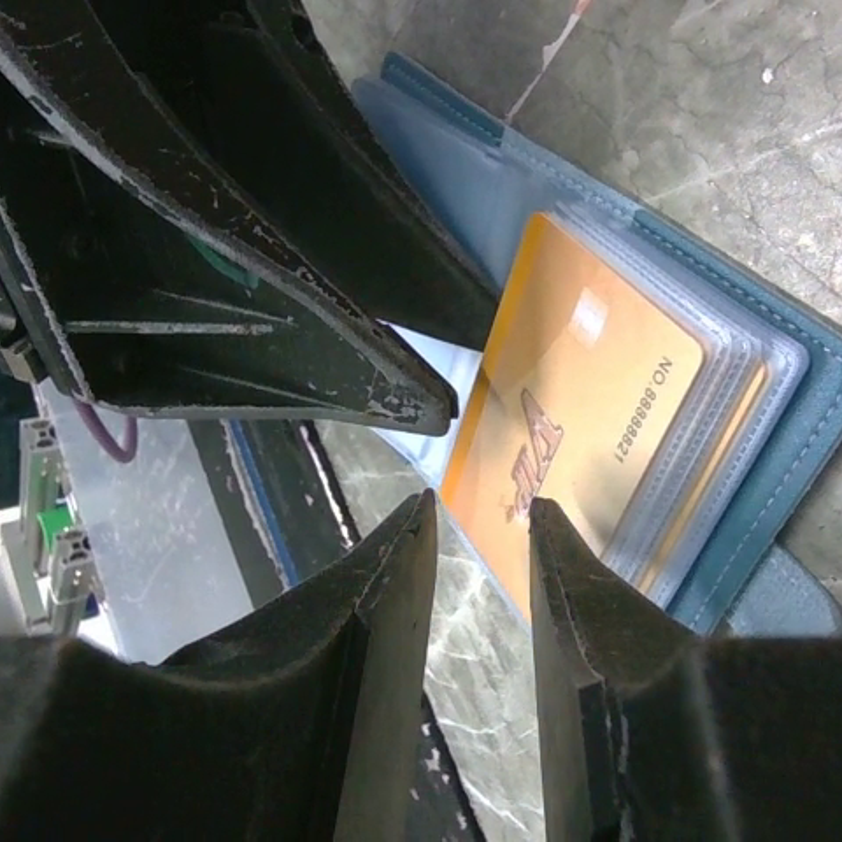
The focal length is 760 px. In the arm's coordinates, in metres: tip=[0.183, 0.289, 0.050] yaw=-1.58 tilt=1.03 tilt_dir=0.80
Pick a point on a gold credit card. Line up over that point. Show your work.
Gold credit card: at (590, 367)
Where the gripper would land: (572, 486)
Error right in the picture: about 0.004 m
Error up in the picture: about 0.027 m
Picture right, in the arm's axes = (cos(yaw), sin(yaw)) = (cos(-1.58), sin(-1.58)) = (-0.009, -1.000)
Picture up, in the arm's axes = (-sin(yaw), cos(yaw)) = (1.000, -0.009)
Move = error right * picture right + error up * picture up = 0.004 * (-0.009, -1.000) + 0.027 * (1.000, -0.009) = (0.027, -0.004) m
New position = tip + move = (0.183, 0.289) + (0.027, -0.004) = (0.210, 0.285) m
Distance to move = sqrt(0.027^2 + (-0.004)^2) = 0.027 m
Already lined up (within 0.02 m)? 0.027 >= 0.02, so no
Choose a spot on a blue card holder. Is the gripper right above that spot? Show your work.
Blue card holder: at (486, 176)
Where the gripper would land: (572, 486)
Error right in the picture: about -0.037 m
Error up in the picture: about 0.067 m
Picture right, in the arm's axes = (cos(yaw), sin(yaw)) = (cos(-1.58), sin(-1.58)) = (-0.009, -1.000)
Picture up, in the arm's axes = (-sin(yaw), cos(yaw)) = (1.000, -0.009)
Move = error right * picture right + error up * picture up = -0.037 * (-0.009, -1.000) + 0.067 * (1.000, -0.009) = (0.067, 0.036) m
New position = tip + move = (0.183, 0.289) + (0.067, 0.036) = (0.250, 0.325) m
Distance to move = sqrt(0.067^2 + 0.036^2) = 0.076 m
Lined up (within 0.02 m)? 0.076 >= 0.02, so no
